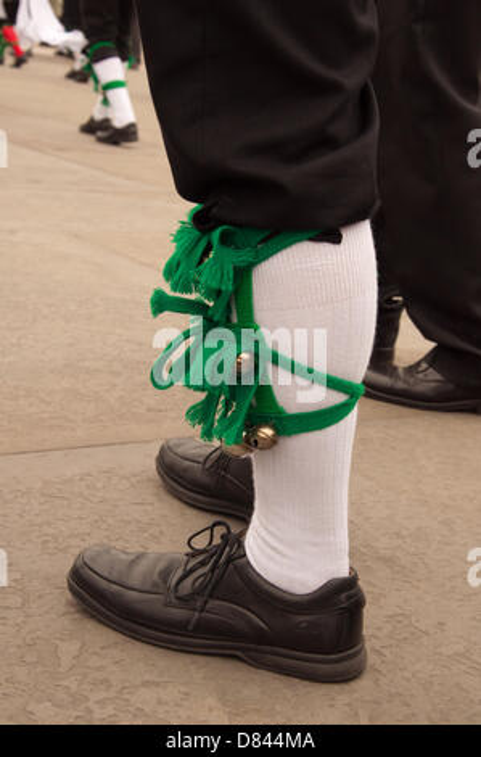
How much does the black leather shoe seen at 226,609 measure along its longest side in m? About 0.29 m.
Determine the physical width of the black leather shoe seen at 226,609. In m, please. It measures about 0.12 m.
How distant is the green tassel seen at 185,258 from the black leather shoe seen at 226,609 in m? Just about 0.35 m.
Quick question, how long is the shoe sole seen at 242,651 in m? Best guess, 0.29 m.
